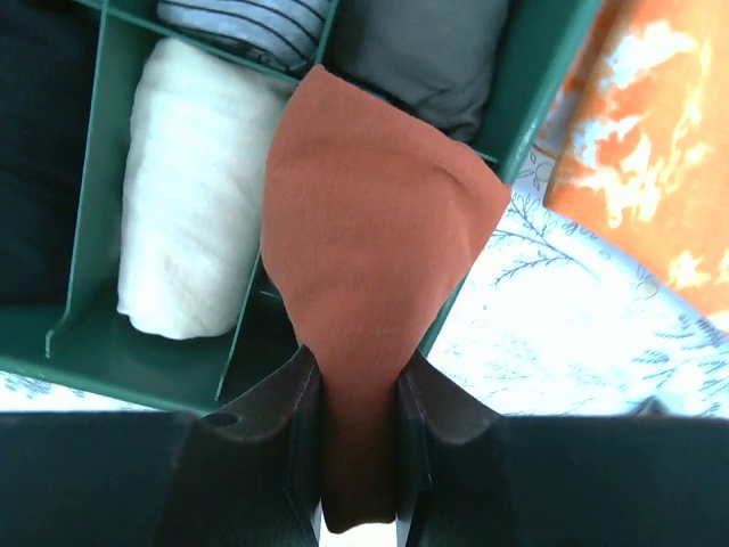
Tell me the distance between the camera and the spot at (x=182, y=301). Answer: roughly 7 in
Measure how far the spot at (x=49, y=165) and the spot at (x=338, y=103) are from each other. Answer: roughly 4 in
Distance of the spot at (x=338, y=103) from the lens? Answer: roughly 4 in
